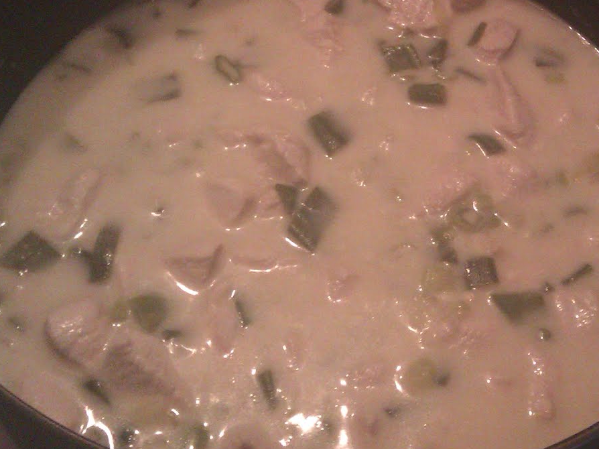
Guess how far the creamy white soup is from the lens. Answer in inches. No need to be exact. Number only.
15
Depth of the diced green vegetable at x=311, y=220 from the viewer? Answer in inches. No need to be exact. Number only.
15
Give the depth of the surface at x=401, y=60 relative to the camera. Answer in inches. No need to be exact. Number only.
17
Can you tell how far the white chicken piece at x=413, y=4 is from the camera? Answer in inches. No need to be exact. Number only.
18
